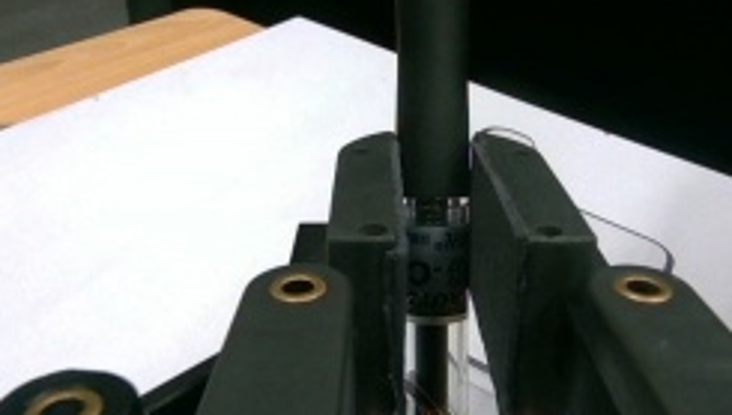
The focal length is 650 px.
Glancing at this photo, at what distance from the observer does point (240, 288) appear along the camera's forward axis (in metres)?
0.27

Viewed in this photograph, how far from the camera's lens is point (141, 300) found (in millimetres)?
253

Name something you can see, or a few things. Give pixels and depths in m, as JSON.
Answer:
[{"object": "pen", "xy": [431, 88], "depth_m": 0.092}]

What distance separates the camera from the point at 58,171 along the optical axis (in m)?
0.31

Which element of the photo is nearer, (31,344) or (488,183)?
(488,183)

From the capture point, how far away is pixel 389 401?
81 mm

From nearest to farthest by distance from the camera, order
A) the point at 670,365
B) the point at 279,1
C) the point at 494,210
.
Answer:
the point at 670,365
the point at 494,210
the point at 279,1

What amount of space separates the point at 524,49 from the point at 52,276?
0.69 m

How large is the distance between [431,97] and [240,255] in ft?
0.67

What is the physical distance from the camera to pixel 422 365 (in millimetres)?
95

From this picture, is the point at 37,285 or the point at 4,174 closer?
the point at 37,285

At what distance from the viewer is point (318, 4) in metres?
1.10

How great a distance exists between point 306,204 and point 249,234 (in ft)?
0.12

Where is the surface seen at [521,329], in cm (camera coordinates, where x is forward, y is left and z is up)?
(7.8, -1.9, -1.5)

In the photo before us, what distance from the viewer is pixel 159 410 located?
68 mm

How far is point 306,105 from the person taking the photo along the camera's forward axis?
0.40m

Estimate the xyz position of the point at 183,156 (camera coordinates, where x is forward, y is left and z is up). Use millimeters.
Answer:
(338, 93, 26)
